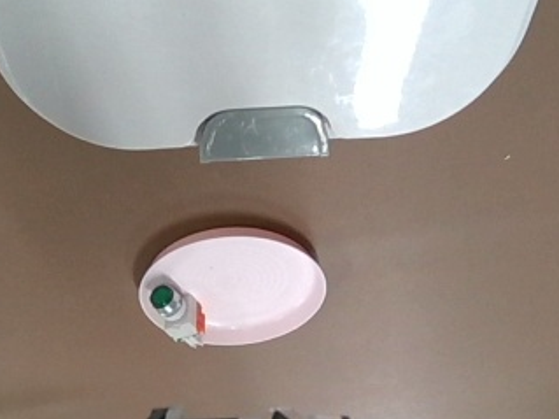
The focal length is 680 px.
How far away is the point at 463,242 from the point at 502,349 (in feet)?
0.762

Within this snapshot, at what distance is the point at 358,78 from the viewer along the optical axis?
314 millimetres

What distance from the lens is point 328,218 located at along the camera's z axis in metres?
0.617

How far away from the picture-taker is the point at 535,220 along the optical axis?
2.117ft

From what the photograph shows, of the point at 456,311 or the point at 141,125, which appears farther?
the point at 456,311

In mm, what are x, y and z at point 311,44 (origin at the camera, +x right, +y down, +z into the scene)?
(13, -69, 300)

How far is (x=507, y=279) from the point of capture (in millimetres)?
712

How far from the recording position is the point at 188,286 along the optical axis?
65.8cm

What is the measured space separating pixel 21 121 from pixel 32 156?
3.5cm

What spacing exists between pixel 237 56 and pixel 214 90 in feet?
0.064

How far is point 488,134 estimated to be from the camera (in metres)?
0.562

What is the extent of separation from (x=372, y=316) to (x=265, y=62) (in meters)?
0.486

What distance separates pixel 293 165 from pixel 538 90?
0.639 feet

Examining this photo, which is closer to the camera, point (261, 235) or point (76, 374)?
point (261, 235)

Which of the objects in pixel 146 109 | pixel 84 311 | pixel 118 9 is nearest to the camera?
pixel 118 9

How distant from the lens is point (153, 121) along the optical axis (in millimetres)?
321

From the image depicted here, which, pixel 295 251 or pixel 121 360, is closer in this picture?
pixel 295 251

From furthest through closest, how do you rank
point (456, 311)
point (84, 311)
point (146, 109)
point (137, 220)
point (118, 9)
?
1. point (456, 311)
2. point (84, 311)
3. point (137, 220)
4. point (146, 109)
5. point (118, 9)

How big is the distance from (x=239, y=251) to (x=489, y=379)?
43.9cm

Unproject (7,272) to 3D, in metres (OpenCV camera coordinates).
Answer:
(-0.259, 0.060, 0.634)

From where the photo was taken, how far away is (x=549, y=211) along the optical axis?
0.639 m

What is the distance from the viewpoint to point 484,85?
323 mm

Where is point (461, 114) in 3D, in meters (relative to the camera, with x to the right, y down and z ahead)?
(0.141, -0.072, 0.544)
